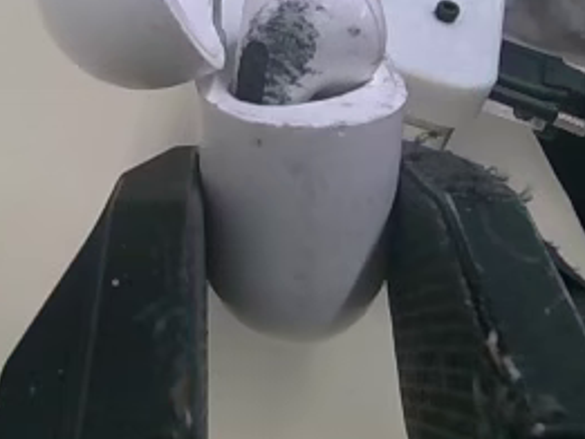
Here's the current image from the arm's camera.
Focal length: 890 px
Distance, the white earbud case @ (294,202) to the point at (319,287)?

0.4 inches

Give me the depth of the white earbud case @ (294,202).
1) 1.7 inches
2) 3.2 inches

2

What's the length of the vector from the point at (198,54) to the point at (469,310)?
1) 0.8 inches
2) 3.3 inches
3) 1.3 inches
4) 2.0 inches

3

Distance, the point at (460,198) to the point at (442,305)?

0.4 inches

